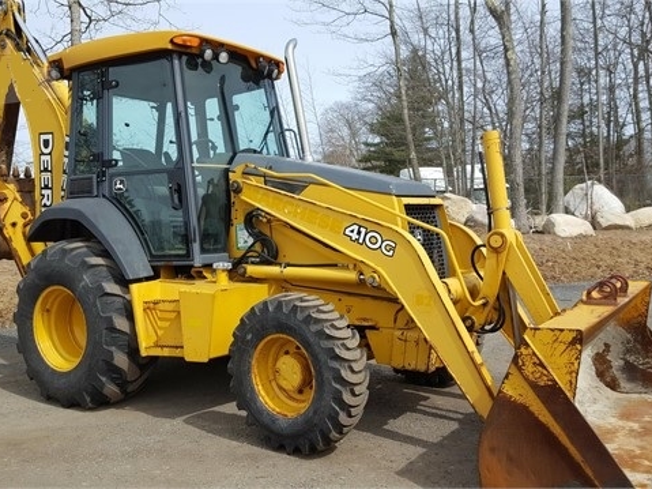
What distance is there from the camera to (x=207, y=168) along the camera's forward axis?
5.17 metres

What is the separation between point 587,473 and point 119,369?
132 inches

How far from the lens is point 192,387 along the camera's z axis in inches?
233

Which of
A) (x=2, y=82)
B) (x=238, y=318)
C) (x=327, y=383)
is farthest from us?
(x=2, y=82)

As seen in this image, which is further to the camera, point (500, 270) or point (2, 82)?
point (2, 82)

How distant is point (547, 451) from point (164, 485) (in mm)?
2082

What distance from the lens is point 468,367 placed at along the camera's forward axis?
383 cm

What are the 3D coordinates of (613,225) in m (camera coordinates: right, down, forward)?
(6.70, -0.44, 15.89)

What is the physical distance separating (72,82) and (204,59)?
4.35 ft

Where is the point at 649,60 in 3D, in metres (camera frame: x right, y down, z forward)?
(14.34, -8.13, 30.14)

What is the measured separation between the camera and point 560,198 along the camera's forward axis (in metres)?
17.1

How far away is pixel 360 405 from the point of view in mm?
4057

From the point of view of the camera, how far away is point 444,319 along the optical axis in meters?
3.95

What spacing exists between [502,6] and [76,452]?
533 inches

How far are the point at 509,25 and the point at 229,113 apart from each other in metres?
11.1

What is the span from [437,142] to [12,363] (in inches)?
1160

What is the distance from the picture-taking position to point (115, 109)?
5486 mm

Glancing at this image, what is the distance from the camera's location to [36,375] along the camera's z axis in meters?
5.57

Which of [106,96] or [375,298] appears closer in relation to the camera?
[375,298]

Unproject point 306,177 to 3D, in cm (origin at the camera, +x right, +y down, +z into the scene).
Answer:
(-13, -47, 483)

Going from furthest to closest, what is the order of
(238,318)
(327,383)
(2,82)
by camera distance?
(2,82), (238,318), (327,383)

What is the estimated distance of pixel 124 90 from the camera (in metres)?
5.45

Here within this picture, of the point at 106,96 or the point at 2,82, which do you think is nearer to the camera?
the point at 106,96
